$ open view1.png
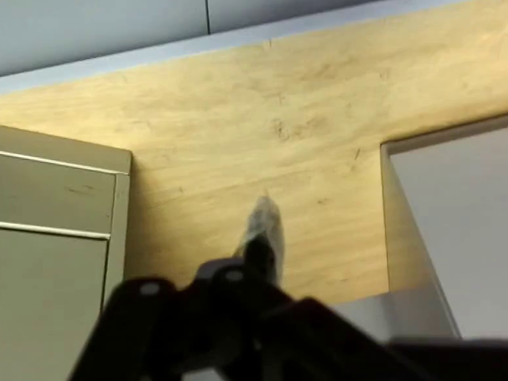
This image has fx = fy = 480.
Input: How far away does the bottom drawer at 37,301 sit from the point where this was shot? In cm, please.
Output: 43.6cm
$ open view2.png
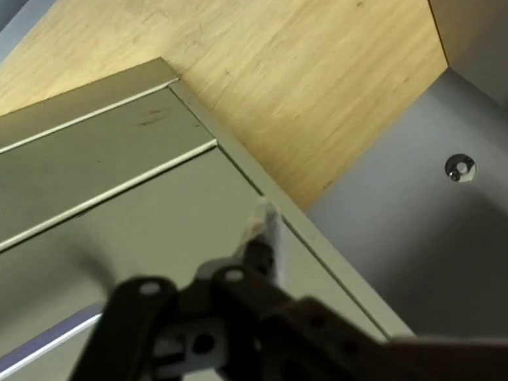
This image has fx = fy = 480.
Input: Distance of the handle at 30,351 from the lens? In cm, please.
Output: 27.8cm
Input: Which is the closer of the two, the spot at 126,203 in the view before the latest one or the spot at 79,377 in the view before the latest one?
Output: the spot at 79,377 in the view before the latest one
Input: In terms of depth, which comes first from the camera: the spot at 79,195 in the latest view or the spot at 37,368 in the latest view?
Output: the spot at 37,368 in the latest view
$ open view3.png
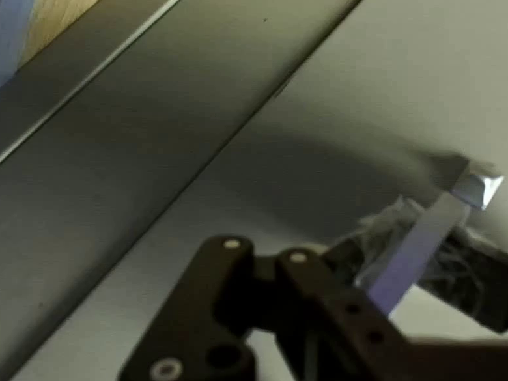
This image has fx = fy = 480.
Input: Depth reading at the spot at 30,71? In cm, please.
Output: 25.7cm
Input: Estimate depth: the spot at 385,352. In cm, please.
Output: 8.2cm
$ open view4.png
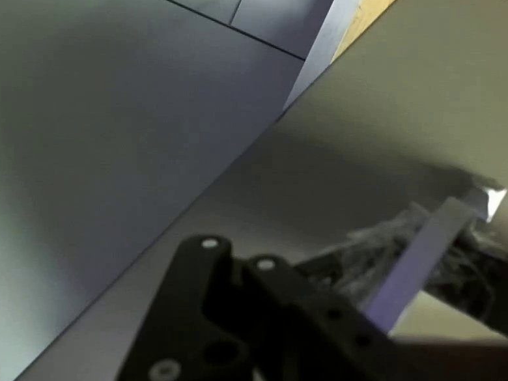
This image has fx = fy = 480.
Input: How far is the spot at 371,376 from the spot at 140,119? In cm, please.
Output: 52.0cm
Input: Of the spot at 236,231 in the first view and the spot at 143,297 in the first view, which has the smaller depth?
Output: the spot at 143,297 in the first view
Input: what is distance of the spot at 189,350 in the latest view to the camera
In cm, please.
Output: 9.1cm
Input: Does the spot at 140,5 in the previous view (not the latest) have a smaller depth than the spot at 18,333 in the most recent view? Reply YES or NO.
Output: YES
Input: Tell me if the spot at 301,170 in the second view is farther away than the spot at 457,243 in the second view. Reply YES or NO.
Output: NO
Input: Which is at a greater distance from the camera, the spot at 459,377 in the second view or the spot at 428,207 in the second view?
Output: the spot at 428,207 in the second view
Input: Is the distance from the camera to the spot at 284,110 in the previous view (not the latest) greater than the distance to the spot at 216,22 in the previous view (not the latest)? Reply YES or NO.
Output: NO
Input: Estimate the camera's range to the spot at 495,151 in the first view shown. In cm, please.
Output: 52.8cm
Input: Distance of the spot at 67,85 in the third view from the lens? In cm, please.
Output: 24.6cm
